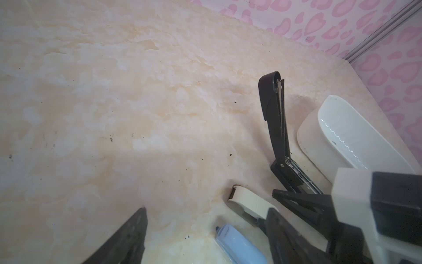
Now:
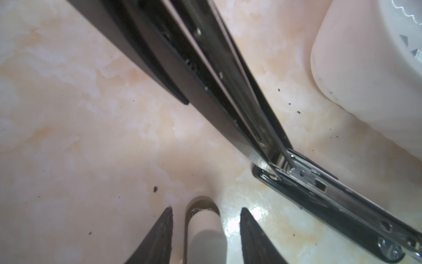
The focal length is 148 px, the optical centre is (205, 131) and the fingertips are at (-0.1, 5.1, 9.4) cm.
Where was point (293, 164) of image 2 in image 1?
[291, 163]
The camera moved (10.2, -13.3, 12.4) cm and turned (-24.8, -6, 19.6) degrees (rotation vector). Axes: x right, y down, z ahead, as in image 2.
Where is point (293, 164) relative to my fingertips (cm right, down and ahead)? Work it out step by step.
In image 1: (291, 163)
Lens distortion: small
With the camera's turn undone = (291, 163) rotated by (24.8, 6, -19.6) degrees = (313, 61)
Shift in y = 61 - 164 = -103 px
Pixels from centre = 61 - 131 = -70 px
Depth = (focal length · move down - pixels from centre · move ahead) / shift = (148 · (-13.3) - (-70) · 12.4) / (-103) = (-1968.4 - (-868)) / (-103) = -1100.4 / (-103) = 10.7 cm
Right of the camera = (x - centre x) · depth / focal length = (293 - 205) · 10.7 / 148 = 6.4 cm
Down from the camera = (y - centre y) · depth / focal length = (164 - 131) · 10.7 / 148 = 2.4 cm
Offset = (right, down, depth) - fingertips = (6.4, 2.4, 10.7) - (-0.1, 5.1, 9.4) = (6.5, -2.7, 1.3) cm
Between the fingers? no
